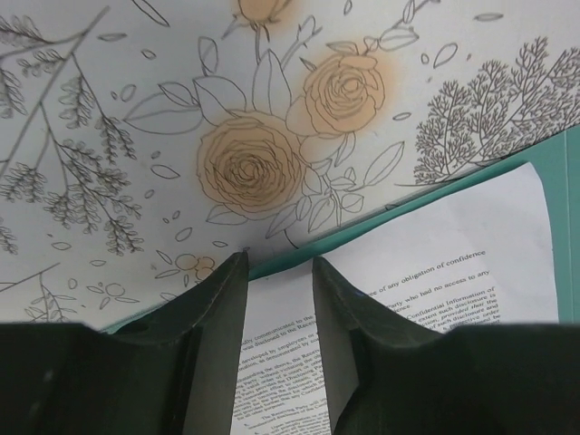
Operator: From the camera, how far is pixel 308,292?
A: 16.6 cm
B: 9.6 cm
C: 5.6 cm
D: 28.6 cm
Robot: A
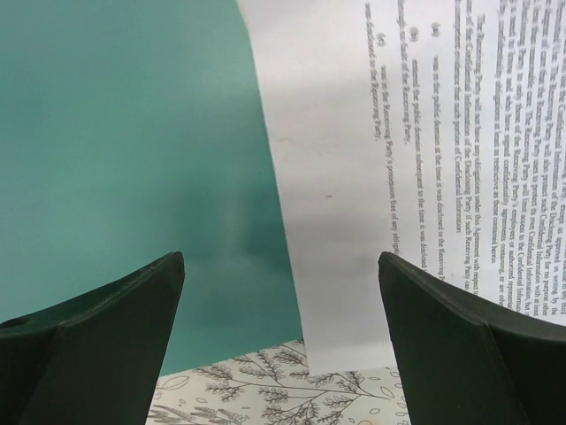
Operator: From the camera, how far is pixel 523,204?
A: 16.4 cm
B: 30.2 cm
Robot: A
